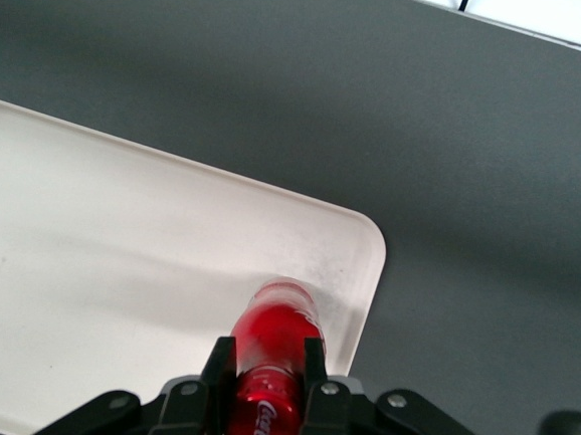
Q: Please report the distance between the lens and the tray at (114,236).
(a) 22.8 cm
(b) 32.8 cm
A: b
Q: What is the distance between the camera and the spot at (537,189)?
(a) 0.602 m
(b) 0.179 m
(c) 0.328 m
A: c
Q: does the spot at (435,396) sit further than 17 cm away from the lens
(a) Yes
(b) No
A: a
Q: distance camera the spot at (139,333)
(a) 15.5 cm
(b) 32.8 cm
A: b
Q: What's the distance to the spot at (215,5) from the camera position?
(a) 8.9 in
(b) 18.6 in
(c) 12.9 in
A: c
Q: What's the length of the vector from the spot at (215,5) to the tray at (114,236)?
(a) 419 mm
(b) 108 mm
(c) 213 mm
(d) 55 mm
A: c
